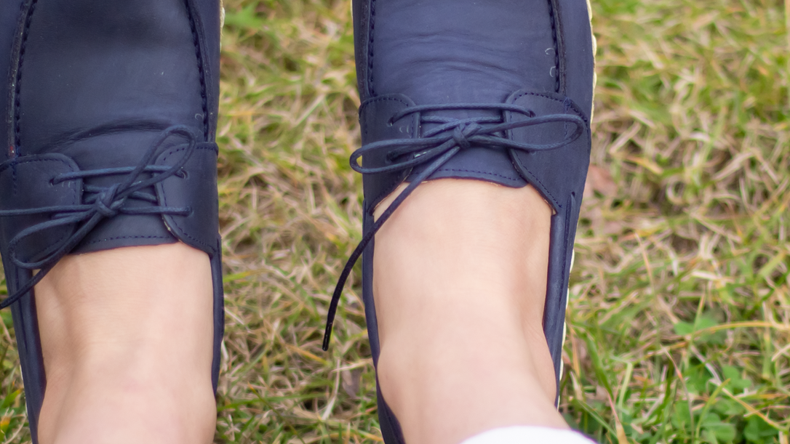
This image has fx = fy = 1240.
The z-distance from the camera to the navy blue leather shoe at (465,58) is 19.0 in.
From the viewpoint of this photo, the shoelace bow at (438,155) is 17.9 in away.
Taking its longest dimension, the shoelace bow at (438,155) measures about 4.7 in.
